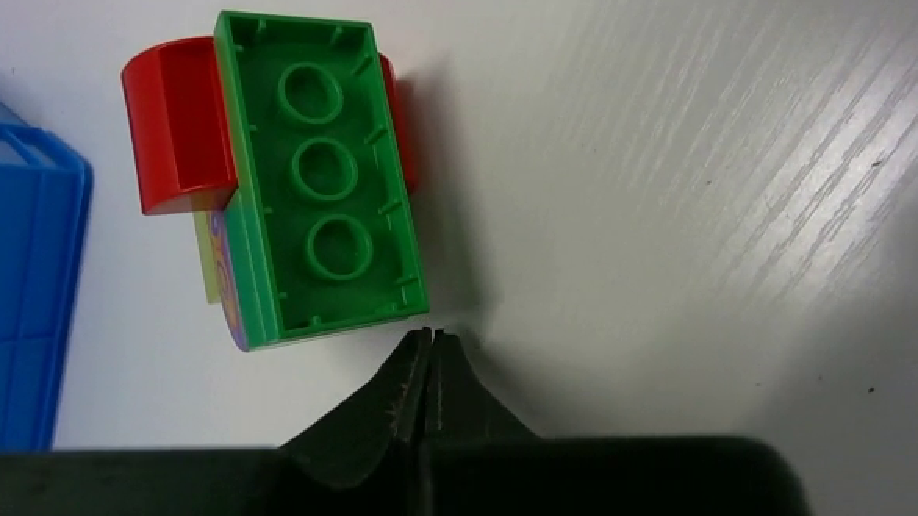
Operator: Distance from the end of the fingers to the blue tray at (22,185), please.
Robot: 20.9 cm
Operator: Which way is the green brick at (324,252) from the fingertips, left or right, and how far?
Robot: 2.1 cm left
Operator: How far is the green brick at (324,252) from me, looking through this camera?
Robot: 12.4 cm
